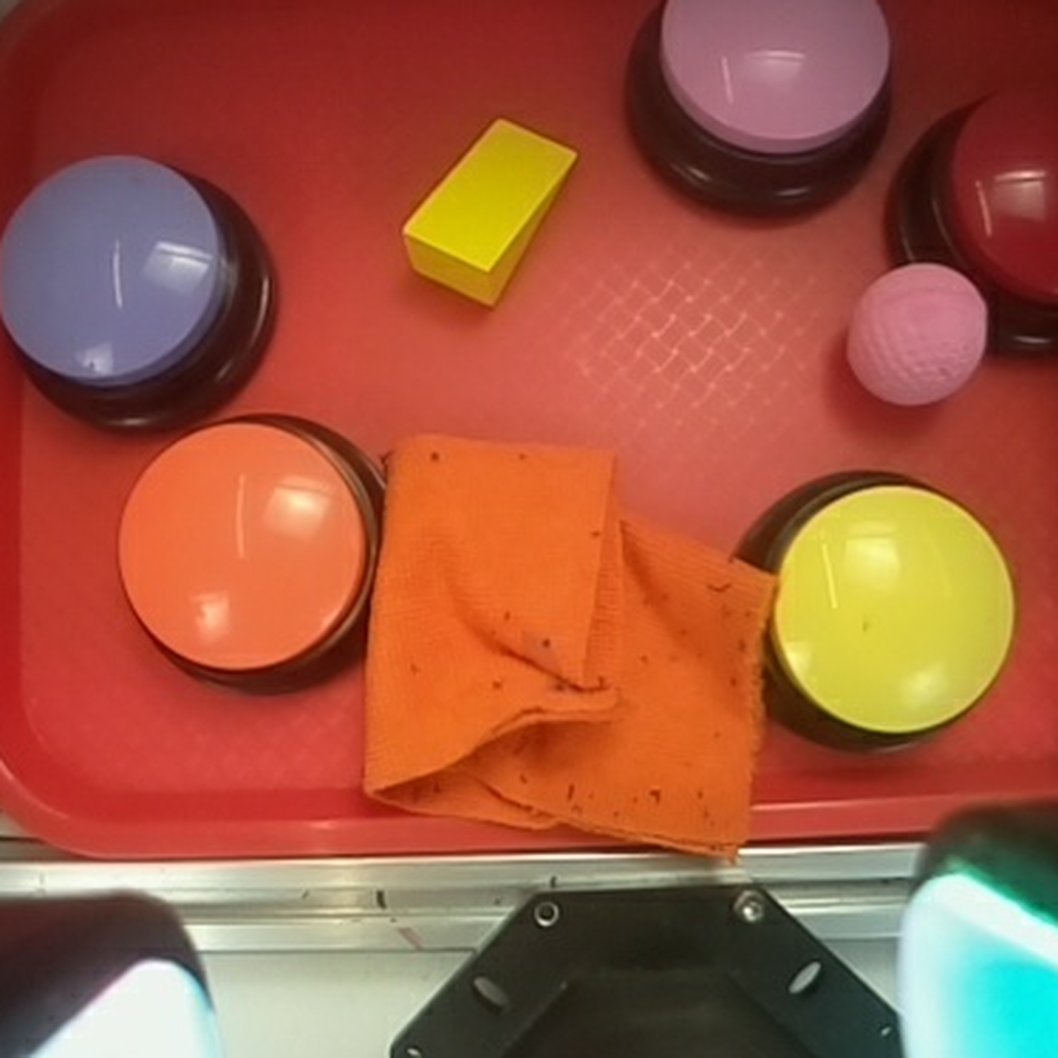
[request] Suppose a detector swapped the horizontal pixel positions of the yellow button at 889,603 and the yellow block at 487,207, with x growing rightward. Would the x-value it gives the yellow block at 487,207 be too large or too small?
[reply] Too large
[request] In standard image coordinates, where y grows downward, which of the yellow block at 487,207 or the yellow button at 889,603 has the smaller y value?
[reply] The yellow block
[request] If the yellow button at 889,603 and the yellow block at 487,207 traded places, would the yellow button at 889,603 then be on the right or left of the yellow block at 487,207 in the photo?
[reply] Left
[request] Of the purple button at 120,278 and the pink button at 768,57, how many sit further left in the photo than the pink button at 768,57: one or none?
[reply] One
